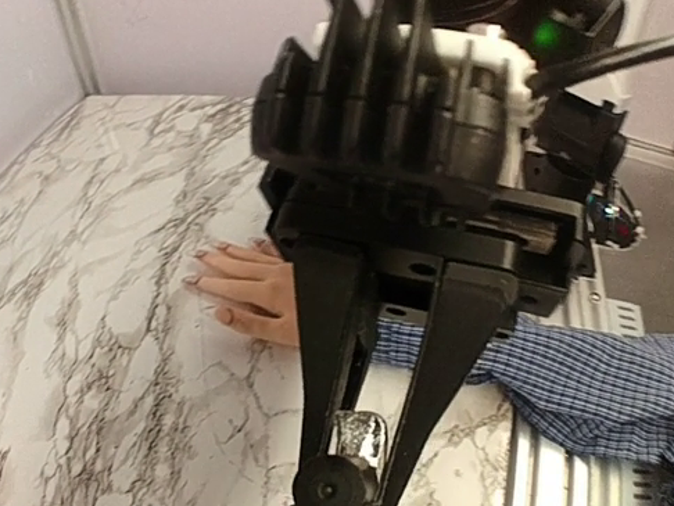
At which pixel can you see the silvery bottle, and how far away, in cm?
(354, 431), 11.9 cm

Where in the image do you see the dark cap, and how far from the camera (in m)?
[333, 491], 0.082 m

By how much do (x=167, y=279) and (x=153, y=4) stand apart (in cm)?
48.8

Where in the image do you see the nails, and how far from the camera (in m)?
(193, 279), 0.415 m

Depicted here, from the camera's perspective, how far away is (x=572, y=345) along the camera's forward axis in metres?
0.305

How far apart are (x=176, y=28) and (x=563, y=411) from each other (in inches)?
28.51

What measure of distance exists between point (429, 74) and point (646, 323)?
43.5 cm

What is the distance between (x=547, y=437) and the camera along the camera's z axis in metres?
0.306

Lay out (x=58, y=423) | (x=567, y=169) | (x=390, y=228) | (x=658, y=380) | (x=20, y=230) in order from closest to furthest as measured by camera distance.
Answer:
(x=390, y=228) → (x=658, y=380) → (x=58, y=423) → (x=567, y=169) → (x=20, y=230)

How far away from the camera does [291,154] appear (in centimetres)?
6.3

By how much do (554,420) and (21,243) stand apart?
57.4 centimetres

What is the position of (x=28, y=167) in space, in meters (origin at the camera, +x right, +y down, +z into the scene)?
(-0.452, -0.133, 0.580)

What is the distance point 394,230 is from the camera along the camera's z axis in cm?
12.7

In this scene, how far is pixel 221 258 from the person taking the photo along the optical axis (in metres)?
0.412

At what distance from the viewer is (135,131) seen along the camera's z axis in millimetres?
616

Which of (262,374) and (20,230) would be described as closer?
(262,374)

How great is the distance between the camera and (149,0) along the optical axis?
0.630 metres

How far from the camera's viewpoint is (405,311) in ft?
0.548

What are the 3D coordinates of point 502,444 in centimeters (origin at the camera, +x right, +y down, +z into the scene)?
(12.1, 13.7, 30.5)

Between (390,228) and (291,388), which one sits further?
(291,388)
